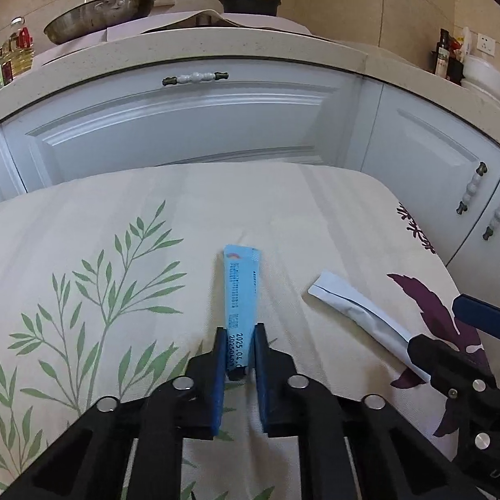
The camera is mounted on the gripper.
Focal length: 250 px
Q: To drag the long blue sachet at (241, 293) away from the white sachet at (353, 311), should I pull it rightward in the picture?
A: No.
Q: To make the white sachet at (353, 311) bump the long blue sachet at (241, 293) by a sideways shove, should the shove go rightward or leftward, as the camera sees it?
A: Leftward.
